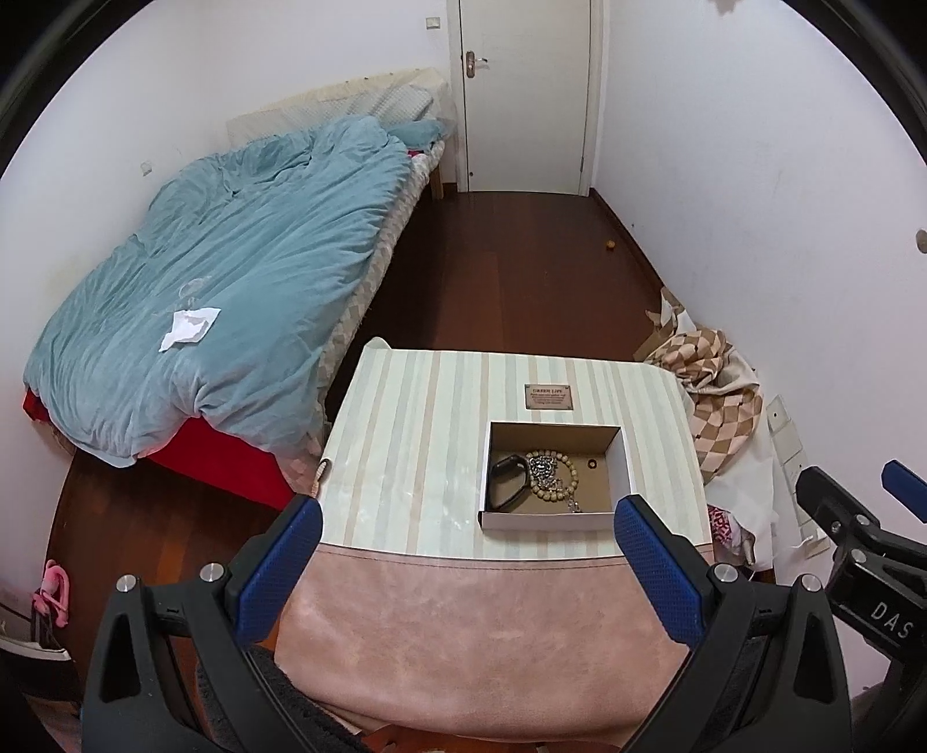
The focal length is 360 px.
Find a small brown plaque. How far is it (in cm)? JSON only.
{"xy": [539, 395], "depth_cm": 55.3}
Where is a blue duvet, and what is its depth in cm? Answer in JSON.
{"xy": [265, 231], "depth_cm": 72.7}
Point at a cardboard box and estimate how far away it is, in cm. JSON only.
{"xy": [603, 485], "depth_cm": 45.4}
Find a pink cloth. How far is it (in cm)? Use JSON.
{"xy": [455, 647], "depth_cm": 33.5}
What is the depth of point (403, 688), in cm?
30.1
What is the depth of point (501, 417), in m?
0.53
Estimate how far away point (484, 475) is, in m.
0.40
